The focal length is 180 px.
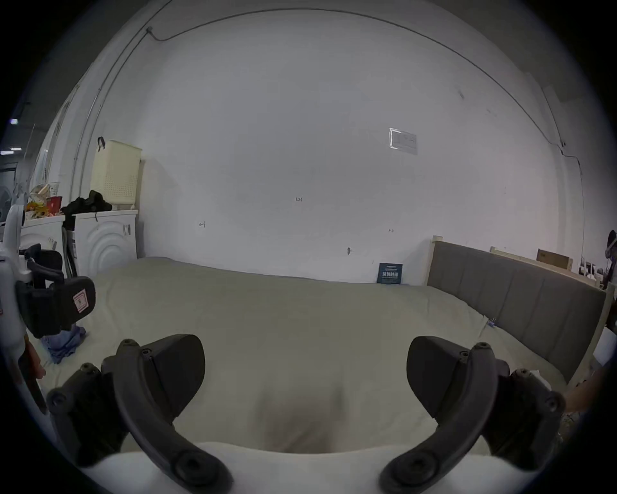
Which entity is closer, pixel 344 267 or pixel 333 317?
pixel 333 317

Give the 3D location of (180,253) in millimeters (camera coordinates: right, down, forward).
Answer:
(-927, 42, 1120)

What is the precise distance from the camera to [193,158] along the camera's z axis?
1.023m

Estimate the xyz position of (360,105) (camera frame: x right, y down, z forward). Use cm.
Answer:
(35.3, -95.7, 96.4)

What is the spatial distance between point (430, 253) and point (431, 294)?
362 millimetres

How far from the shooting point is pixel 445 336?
1.529 feet

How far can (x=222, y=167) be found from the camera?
103.7cm

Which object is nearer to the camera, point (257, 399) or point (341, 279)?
point (257, 399)

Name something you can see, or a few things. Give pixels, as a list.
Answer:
- grey padded headboard (513, 300)
- crumpled blue-grey shirt (64, 345)

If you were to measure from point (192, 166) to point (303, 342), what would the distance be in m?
1.282

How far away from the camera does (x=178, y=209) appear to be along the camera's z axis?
1.076 metres

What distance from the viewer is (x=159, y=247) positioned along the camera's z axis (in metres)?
1.113

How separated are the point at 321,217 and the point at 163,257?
3.903ft

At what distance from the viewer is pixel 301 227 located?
1.095 meters

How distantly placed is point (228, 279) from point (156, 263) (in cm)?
58.6

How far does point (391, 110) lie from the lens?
963mm

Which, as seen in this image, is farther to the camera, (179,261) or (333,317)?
(179,261)

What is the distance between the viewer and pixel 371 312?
67.9 centimetres
